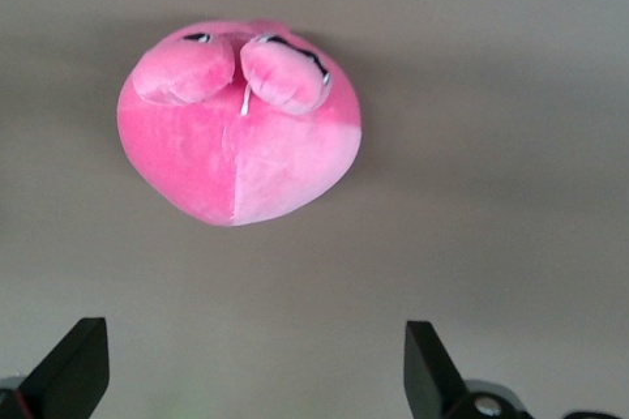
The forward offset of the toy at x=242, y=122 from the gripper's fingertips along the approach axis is 16.4cm.
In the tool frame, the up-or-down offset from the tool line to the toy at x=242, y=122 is 5.9cm up.
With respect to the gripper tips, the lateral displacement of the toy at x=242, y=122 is 2.1cm to the left.
